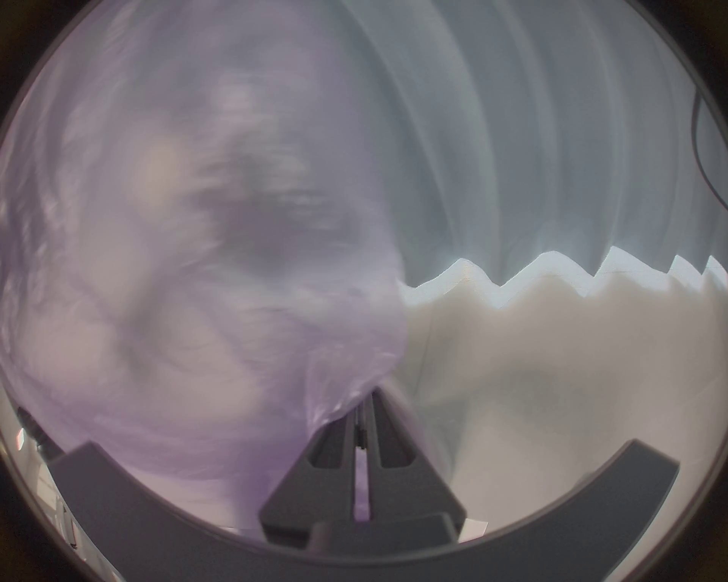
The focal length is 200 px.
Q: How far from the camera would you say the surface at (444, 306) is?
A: 47.0 centimeters
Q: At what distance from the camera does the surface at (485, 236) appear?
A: 33.5 centimeters
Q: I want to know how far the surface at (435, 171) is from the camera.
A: 33.2 centimeters
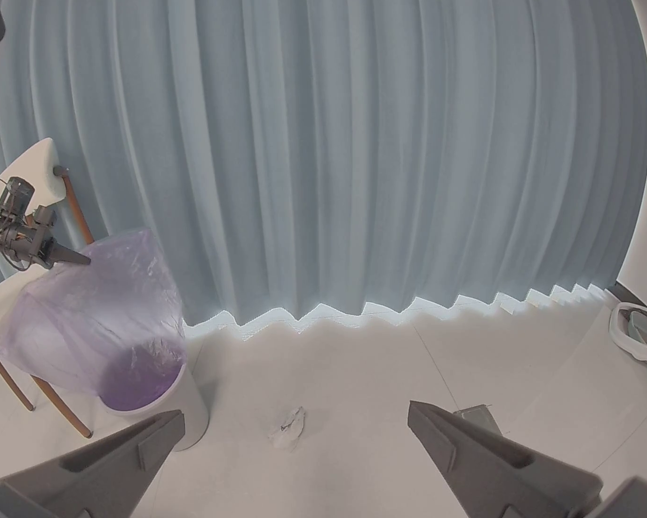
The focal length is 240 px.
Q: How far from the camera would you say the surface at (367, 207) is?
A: 74.0 centimeters
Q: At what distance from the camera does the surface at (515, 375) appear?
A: 64.3 centimeters
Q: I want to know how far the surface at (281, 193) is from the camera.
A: 73.1 centimeters
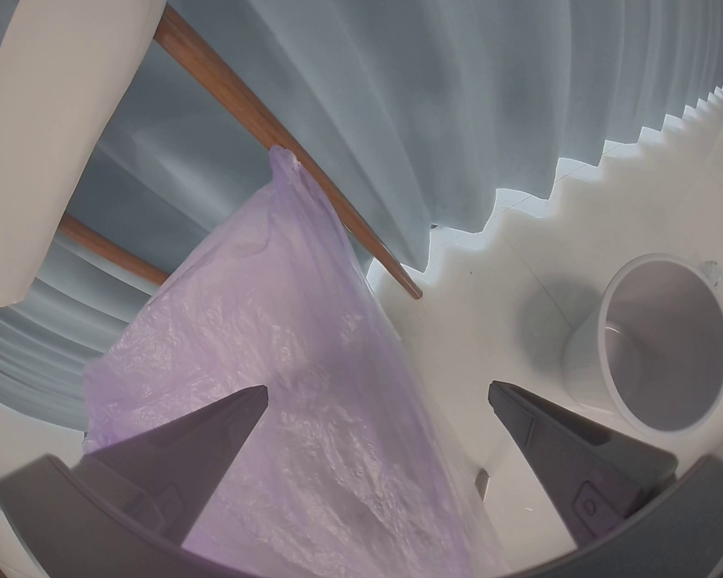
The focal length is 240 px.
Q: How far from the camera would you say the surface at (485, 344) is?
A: 46.8 centimeters
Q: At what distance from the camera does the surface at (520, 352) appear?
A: 42.7 centimeters
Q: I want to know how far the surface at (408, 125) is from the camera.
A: 38.4 centimeters
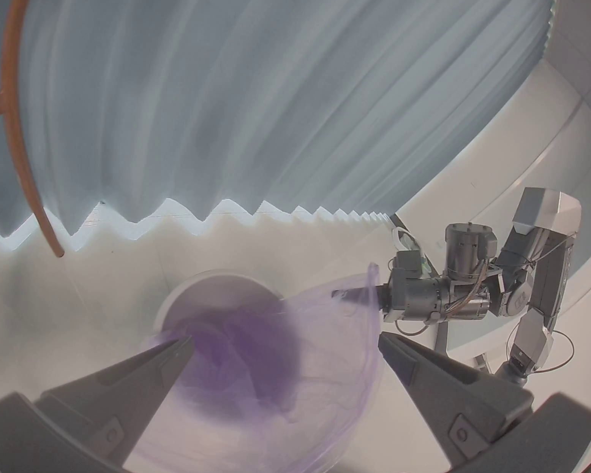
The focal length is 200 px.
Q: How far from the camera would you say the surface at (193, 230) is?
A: 57.8 centimeters
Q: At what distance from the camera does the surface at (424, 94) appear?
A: 64.6 centimeters
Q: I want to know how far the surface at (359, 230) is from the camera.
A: 136.8 centimeters
